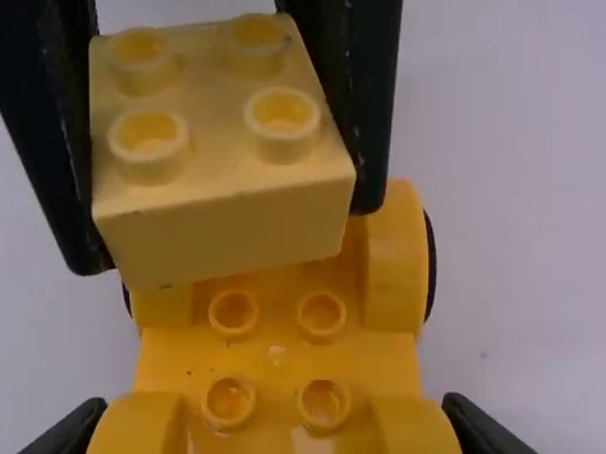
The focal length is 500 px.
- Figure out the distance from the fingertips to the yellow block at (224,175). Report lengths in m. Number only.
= 0.055
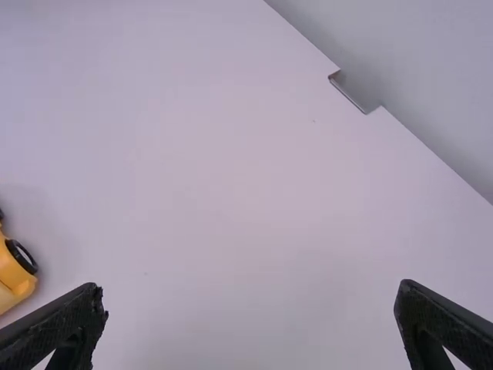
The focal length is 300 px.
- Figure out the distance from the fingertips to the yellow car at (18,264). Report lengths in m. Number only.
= 0.171
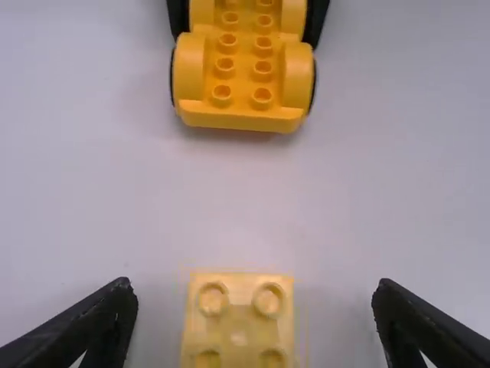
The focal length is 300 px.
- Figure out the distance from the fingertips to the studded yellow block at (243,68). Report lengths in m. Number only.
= 0.089
